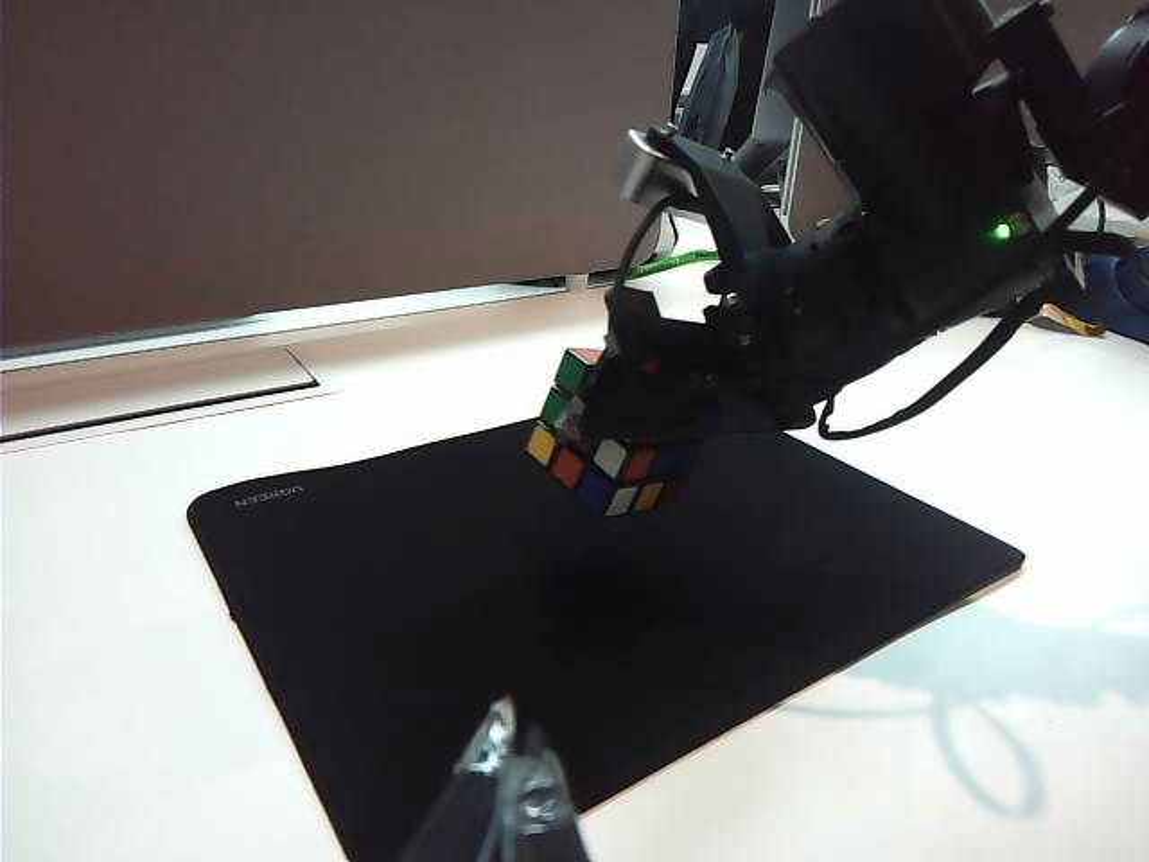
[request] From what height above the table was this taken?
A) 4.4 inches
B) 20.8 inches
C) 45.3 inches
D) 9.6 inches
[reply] D)
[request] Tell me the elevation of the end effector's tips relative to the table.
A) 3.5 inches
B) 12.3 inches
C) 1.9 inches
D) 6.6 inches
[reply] D)
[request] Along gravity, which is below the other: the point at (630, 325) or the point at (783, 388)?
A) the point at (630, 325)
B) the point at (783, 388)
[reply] B)
